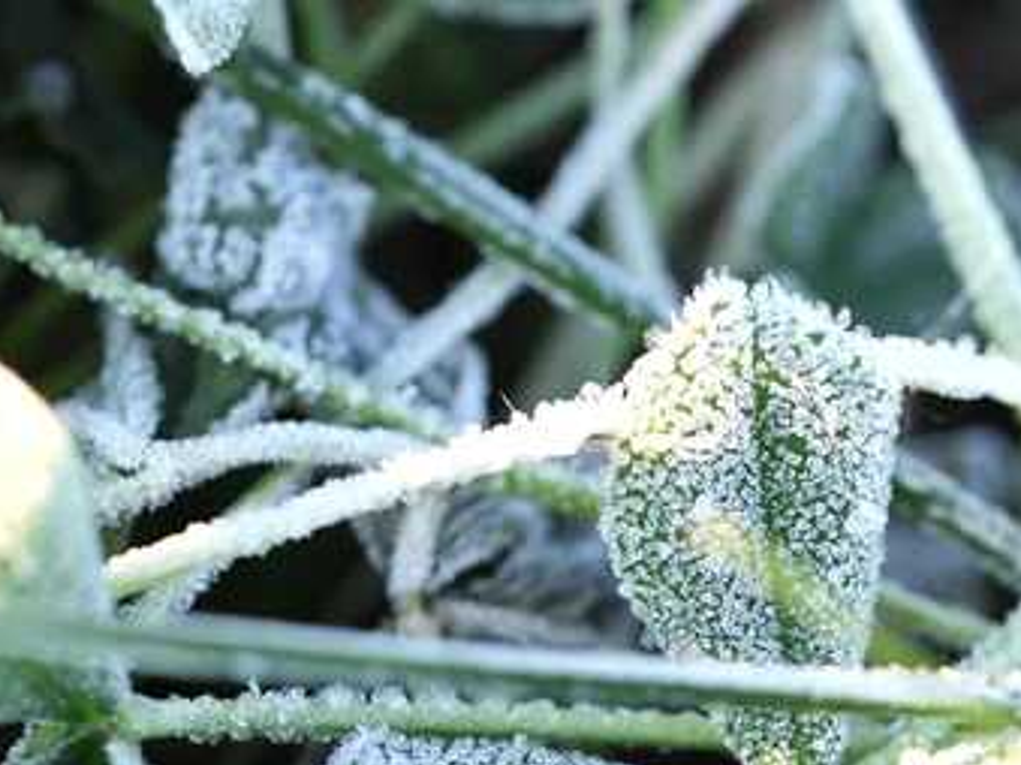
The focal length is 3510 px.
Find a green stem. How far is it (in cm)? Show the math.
Location: (408, 715)
Opposite edges: (118, 715), (715, 727)
Span in pixels = sqrt((715 - 118)**2 + (727 - 715)**2) = 597 px
True span ~ 2.3 cm
Distance from the camera = focal length * true span / span in pixels = 3510 * 2.3 / 597 = 13.5 cm
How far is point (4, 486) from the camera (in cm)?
12.6
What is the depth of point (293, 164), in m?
0.170
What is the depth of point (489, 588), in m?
0.163
